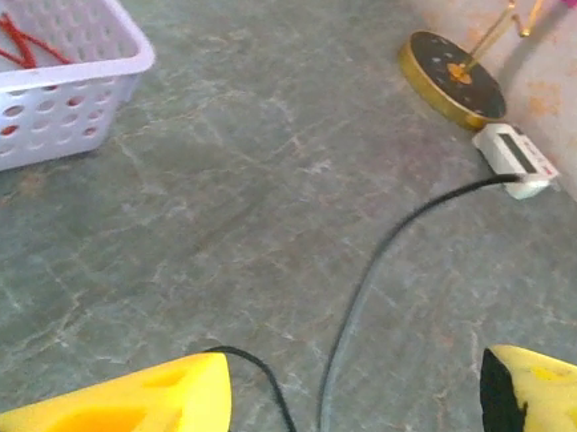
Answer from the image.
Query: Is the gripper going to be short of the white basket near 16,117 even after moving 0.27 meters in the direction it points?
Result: No.
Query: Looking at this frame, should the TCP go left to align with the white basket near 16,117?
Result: Yes.
